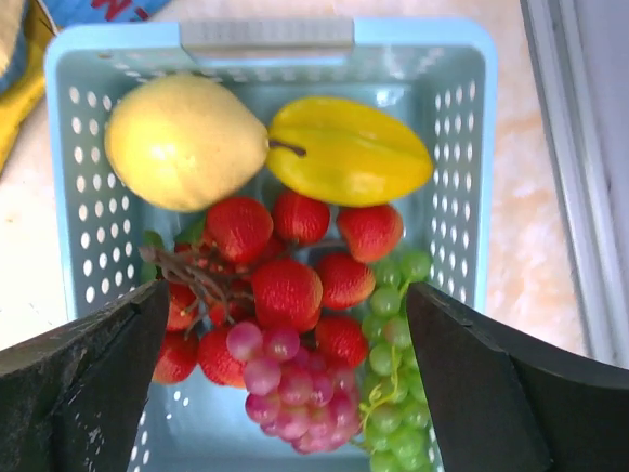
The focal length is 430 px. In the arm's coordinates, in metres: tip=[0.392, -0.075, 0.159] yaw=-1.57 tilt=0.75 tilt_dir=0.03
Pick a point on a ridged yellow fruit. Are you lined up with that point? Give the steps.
Ridged yellow fruit: pixel (343, 153)
Where the gripper would land if it went straight down: (294, 237)
Offset right in the picture ≈ 0.026 m
Offset up in the picture ≈ 0.048 m
Picture right, in the arm's axes = (cos(yaw), sin(yaw)) = (cos(-1.57), sin(-1.57)) = (0.001, -1.000)
Picture up, in the arm's axes = (-sin(yaw), cos(yaw)) = (1.000, 0.001)
Move = offset right × picture right + offset up × picture up = 0.026 × (0.001, -1.000) + 0.048 × (1.000, 0.001) = (0.048, -0.026) m
New position = tip + move = (0.392, -0.075) + (0.048, -0.026) = (0.440, -0.101) m
Distance to move = √(0.048² + (-0.026)²) = 0.055 m
Lined up (within 0.02 m)? 0.055 ≥ 0.02, so no
